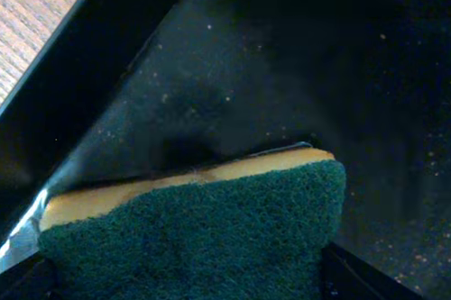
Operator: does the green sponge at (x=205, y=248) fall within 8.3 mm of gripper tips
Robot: Nope.
